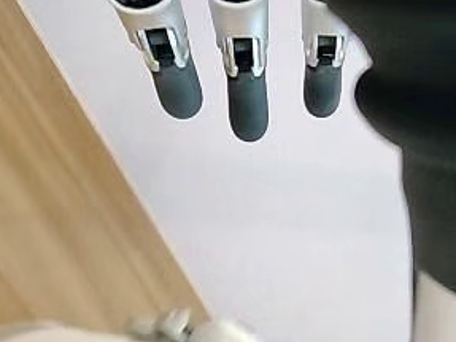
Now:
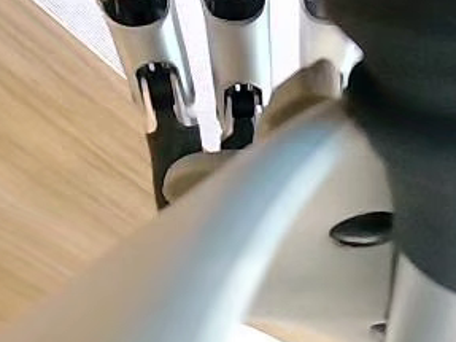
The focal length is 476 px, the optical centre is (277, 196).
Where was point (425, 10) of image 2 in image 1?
on the gripper
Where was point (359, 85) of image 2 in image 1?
on the gripper
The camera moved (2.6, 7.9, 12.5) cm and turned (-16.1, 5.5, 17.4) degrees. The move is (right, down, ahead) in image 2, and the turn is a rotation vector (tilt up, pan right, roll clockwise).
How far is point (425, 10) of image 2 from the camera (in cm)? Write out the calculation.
In image 1: it moves with the camera, so can't triangulate
Depth by eye ≈ 4.3 cm
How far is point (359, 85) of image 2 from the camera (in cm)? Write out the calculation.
In image 1: it moves with the camera, so can't triangulate
Depth by eye ≈ 5.5 cm
